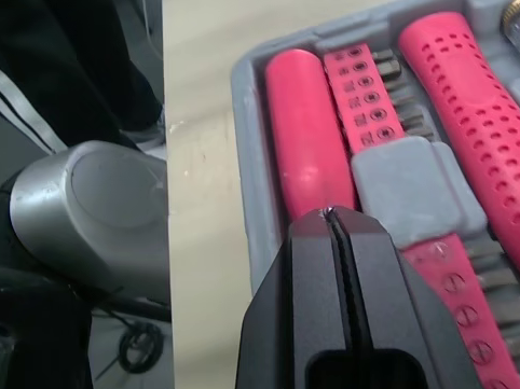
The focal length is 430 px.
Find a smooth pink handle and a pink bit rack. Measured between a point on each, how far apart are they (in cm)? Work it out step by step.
Smooth pink handle: pixel (305, 149), depth ≈ 12.5 cm
Pink bit rack: pixel (365, 100), depth ≈ 13.4 cm
Gap in the image plane ≈ 2.5 cm
Depth gap = 13.4 - 12.5 = 0.9 cm
Straight-line distance = sqrt(gap in the image plane^2 + depth gap^2) = sqrt(2.5^2 + 0.9^2) = 2.7 cm
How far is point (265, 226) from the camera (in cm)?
11.6
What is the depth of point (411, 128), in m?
0.132
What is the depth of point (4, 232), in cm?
22.9
